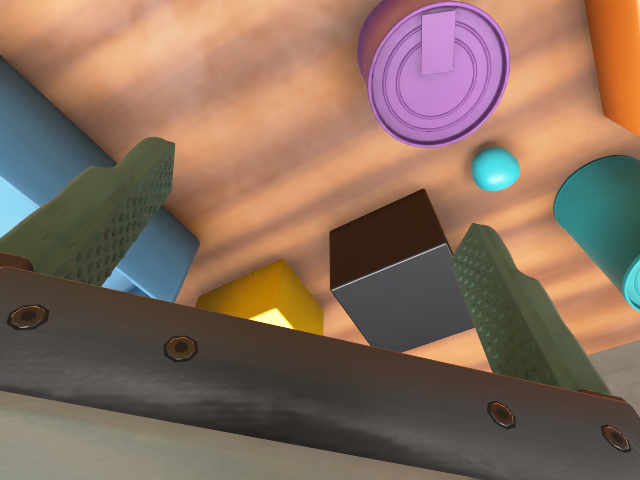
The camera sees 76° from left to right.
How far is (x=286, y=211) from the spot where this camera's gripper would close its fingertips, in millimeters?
161

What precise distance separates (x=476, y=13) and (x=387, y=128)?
5.7 cm

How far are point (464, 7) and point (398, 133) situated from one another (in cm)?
5.7

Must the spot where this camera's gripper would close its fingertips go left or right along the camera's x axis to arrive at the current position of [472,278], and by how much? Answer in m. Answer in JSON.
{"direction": "right", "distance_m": 0.052}

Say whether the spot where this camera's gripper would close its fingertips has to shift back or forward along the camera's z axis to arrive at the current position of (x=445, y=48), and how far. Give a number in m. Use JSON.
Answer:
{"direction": "forward", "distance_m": 0.021}

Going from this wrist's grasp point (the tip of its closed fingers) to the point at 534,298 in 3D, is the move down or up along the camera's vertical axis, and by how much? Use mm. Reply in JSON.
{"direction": "down", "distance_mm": 30}

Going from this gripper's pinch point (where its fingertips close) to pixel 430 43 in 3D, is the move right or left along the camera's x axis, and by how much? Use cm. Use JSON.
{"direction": "right", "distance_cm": 4.5}

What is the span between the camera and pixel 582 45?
0.24m

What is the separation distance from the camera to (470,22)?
0.17m

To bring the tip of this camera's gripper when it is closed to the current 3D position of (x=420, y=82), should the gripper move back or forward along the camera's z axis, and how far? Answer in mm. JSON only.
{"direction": "forward", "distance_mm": 31}

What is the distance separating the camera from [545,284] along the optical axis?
1.144 feet

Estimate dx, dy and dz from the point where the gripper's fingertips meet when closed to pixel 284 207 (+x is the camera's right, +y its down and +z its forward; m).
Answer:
(-0.028, -0.012, 0.156)

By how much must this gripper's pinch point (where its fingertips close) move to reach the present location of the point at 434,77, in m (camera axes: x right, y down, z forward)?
(0.050, -0.060, 0.029)

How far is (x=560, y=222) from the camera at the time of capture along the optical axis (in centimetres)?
30.4

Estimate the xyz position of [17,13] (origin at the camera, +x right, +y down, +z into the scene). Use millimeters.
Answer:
(-176, -132, 237)

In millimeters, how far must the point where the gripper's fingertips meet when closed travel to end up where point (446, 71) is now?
86

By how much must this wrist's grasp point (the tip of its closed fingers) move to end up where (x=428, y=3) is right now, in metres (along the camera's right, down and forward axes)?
(0.044, -0.086, 0.018)

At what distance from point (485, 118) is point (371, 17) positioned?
0.09m

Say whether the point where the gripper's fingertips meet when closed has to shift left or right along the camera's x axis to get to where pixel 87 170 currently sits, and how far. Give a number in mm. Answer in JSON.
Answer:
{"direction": "left", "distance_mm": 65}

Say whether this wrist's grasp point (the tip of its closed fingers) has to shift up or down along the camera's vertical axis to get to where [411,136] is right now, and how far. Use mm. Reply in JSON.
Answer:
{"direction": "up", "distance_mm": 38}
